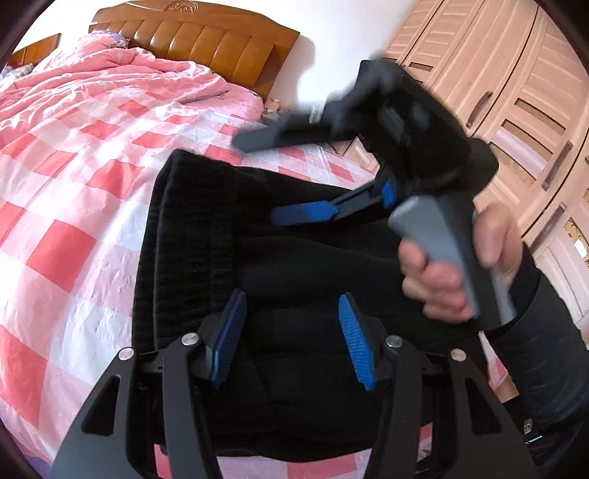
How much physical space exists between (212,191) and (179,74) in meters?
1.21

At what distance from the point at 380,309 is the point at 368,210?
0.08m

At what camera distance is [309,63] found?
1288mm

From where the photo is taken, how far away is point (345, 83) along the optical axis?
1.42 m

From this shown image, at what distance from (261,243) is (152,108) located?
415mm

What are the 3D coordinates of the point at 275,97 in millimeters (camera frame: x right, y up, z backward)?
(-141, 1100, -1466)

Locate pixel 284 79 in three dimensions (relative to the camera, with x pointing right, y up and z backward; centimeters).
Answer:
(-7.6, 121.0, -137.2)

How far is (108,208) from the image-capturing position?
0.507 feet

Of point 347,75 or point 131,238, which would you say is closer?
point 131,238

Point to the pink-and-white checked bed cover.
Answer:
[74,192]

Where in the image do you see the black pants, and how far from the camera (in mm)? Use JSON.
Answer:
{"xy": [228, 235], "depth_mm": 121}

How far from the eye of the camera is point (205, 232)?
11.3cm

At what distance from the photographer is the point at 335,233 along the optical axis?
0.628 feet

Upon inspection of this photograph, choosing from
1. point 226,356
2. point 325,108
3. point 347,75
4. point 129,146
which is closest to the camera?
point 226,356

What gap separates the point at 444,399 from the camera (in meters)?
0.05

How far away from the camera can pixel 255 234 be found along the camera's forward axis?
5.56 inches

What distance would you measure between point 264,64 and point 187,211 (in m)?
1.57

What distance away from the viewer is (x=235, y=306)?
9.4 centimetres

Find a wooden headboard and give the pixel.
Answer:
(206, 48)
